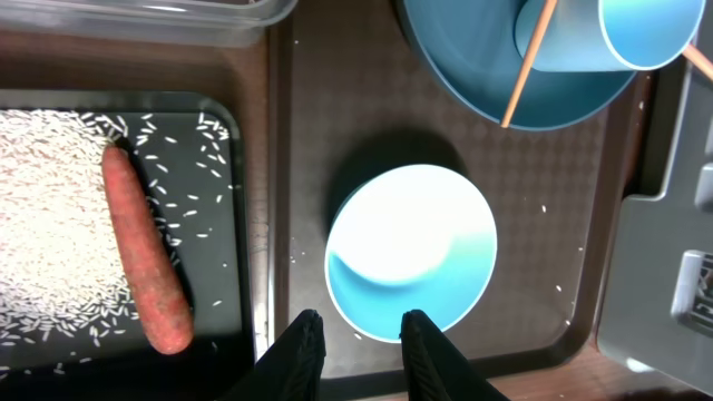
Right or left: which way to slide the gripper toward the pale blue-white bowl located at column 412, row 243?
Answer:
right
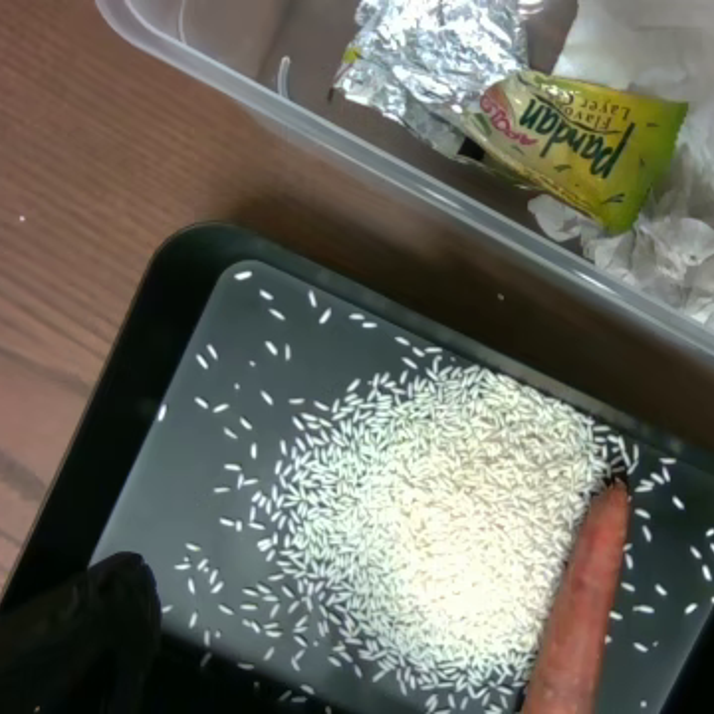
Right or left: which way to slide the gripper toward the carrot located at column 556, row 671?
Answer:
right
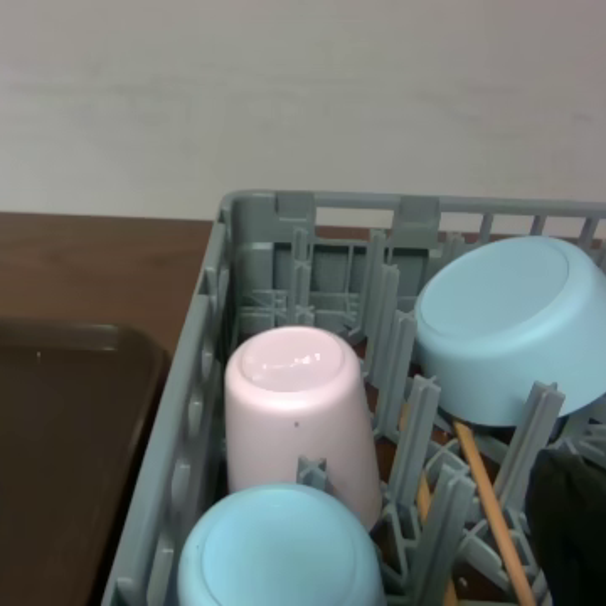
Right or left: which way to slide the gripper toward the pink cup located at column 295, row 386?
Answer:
right
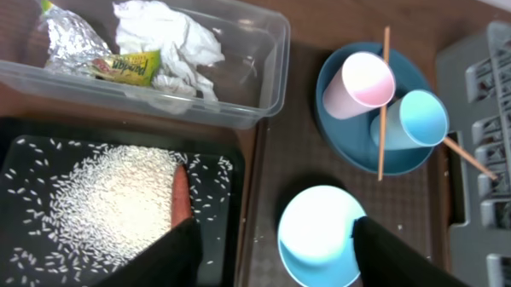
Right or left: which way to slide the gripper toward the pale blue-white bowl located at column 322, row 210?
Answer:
right
